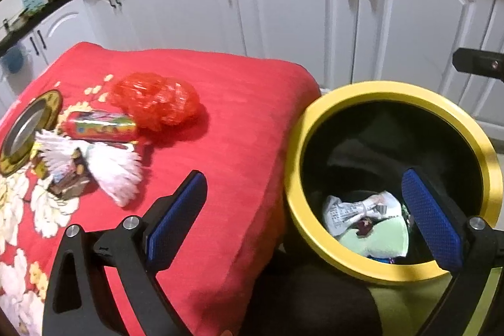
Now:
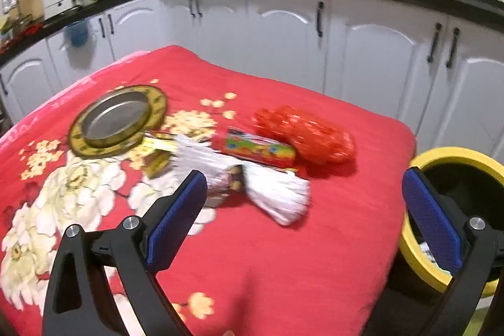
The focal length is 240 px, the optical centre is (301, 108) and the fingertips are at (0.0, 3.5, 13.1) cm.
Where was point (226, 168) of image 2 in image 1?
[72, 153]
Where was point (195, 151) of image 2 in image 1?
[51, 142]
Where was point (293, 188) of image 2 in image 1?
[122, 164]
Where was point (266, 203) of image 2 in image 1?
[103, 184]
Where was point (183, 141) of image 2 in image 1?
[42, 136]
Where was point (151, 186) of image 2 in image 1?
[43, 186]
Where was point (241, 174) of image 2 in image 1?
[82, 157]
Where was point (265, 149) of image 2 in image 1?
[108, 125]
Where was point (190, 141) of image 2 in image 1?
[49, 134]
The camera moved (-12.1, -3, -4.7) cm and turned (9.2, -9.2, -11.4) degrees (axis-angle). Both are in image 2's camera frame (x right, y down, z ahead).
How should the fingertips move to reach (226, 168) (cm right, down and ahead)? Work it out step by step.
Same point in image 1: (72, 153)
Lens distortion: too large to triangulate
Depth ≈ 21.6 cm
Right of the camera ≈ -7.2 cm
Down from the camera ≈ 5.7 cm
Offset = (right, down, depth) − fingertips = (-7.2, 5.7, 21.6) − (0.0, 3.5, 13.1) = (-7.2, 2.2, 8.5) cm
Between the fingers? no
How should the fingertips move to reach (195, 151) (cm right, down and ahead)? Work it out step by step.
Same point in image 1: (51, 142)
Lens distortion: too large to triangulate
Depth ≈ 21.5 cm
Right of the camera ≈ -10.3 cm
Down from the camera ≈ 4.2 cm
Offset = (right, down, depth) − fingertips = (-10.3, 4.2, 21.5) − (0.0, 3.5, 13.1) = (-10.3, 0.7, 8.4) cm
Between the fingers? no
